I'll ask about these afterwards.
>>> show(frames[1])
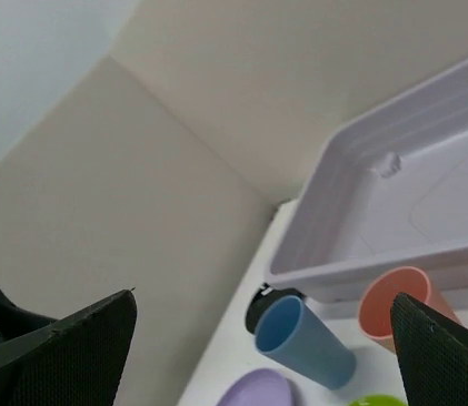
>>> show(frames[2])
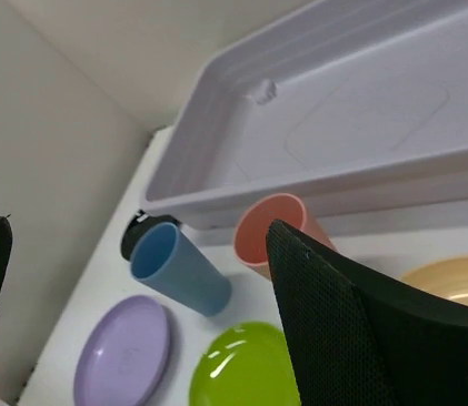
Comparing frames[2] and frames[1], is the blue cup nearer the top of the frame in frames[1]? No.
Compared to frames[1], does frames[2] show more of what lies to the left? No.
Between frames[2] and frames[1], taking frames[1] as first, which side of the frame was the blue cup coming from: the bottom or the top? The bottom.
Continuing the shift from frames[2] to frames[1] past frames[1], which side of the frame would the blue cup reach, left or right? Right.
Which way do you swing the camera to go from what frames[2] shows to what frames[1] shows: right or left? Left.
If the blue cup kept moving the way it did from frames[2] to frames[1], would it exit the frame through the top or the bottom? The bottom.
